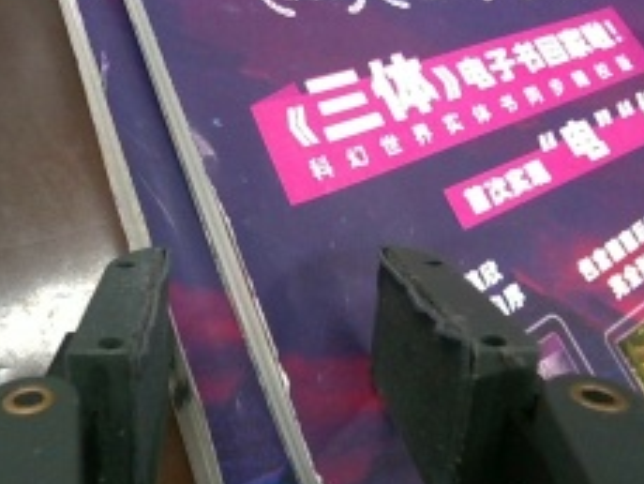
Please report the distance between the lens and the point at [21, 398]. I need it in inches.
2.5 inches.

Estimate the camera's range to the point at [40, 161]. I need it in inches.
4.7 inches.

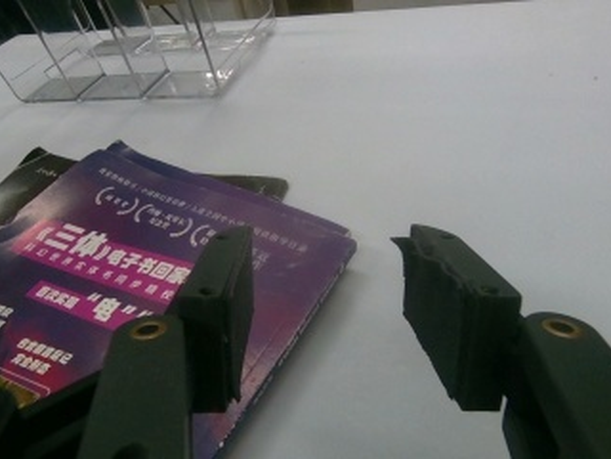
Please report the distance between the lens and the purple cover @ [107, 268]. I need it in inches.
8.8 inches.

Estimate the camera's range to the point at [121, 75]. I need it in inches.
16.6 inches.

